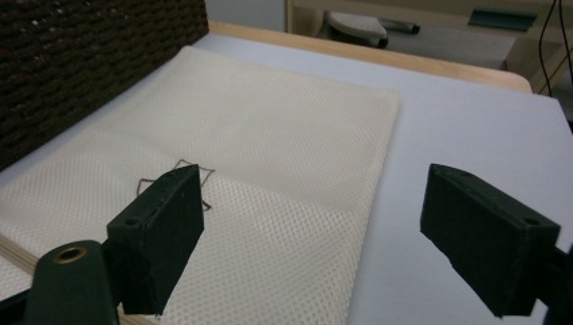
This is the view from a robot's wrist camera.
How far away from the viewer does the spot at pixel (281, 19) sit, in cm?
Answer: 141.2 cm
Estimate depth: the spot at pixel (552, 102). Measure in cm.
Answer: 33.6 cm
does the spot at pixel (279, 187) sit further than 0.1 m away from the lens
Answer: Yes
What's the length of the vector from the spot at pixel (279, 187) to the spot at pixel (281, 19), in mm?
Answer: 1365 mm
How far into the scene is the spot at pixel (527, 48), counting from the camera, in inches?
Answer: 53.0 in
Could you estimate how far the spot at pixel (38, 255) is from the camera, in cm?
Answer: 20.2 cm
